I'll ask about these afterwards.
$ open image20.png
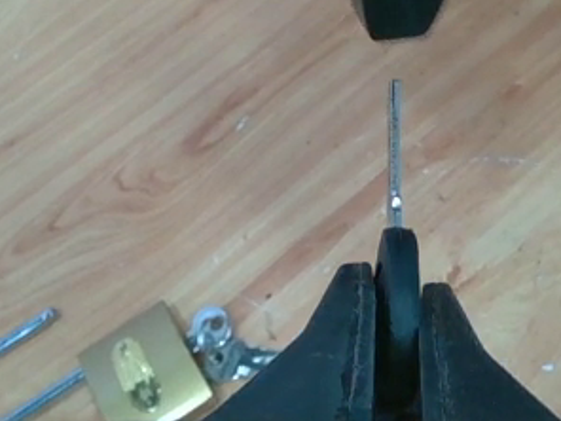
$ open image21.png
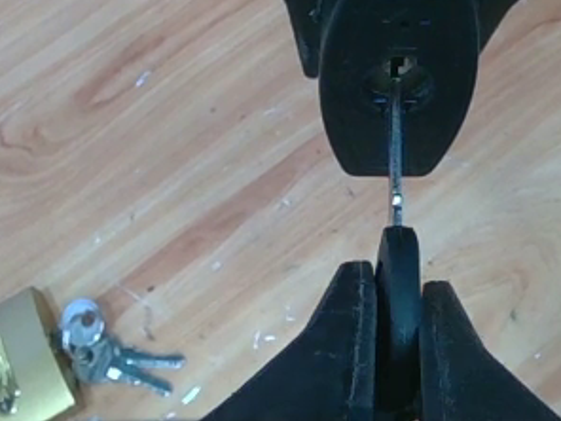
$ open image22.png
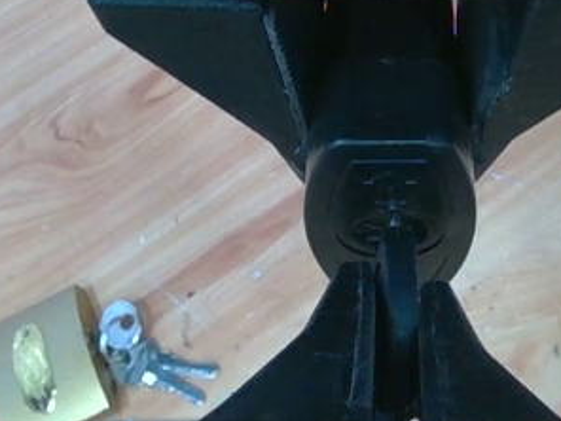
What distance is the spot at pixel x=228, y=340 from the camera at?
Approximately 13.4 in
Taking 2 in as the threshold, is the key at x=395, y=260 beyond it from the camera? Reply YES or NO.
YES
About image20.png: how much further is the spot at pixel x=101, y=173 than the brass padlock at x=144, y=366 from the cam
Approximately 3.3 in
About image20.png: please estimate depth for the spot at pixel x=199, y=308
Approximately 15.6 in
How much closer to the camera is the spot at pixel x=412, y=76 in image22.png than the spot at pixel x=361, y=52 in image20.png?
12.7 in
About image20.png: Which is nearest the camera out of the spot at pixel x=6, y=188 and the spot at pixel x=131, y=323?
The spot at pixel x=131, y=323
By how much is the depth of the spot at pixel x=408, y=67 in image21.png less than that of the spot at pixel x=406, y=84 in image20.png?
10.9 in
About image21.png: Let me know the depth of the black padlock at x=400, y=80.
Approximately 6.0 in
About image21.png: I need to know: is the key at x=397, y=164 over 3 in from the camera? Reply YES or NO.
YES
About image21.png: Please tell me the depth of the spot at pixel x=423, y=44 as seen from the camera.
Approximately 5.7 in
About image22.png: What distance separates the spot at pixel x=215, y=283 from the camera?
Approximately 13.9 in
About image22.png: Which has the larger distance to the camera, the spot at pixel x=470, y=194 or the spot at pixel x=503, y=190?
The spot at pixel x=503, y=190
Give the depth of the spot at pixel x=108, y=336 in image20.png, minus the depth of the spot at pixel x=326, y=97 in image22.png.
10.2 in
